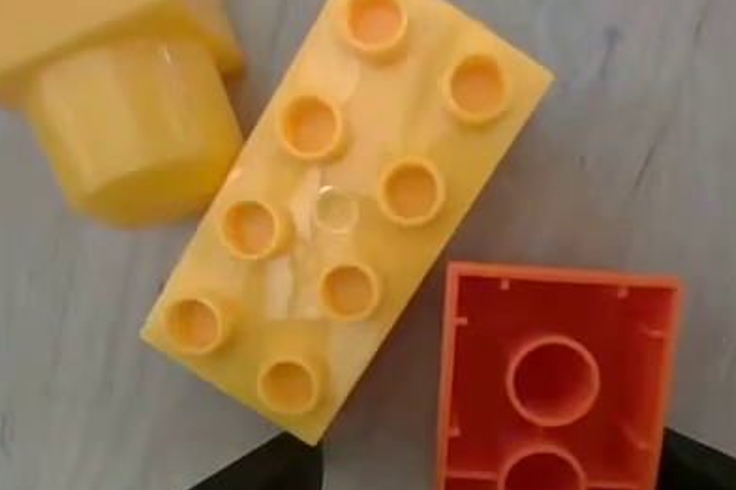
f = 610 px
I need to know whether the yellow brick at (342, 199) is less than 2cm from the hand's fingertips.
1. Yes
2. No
2
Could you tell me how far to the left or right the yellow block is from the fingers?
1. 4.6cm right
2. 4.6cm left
2
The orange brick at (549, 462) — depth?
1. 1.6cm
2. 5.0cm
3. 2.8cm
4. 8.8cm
4
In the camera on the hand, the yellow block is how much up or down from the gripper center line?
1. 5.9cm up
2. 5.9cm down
1
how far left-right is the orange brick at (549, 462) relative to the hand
1.0cm right
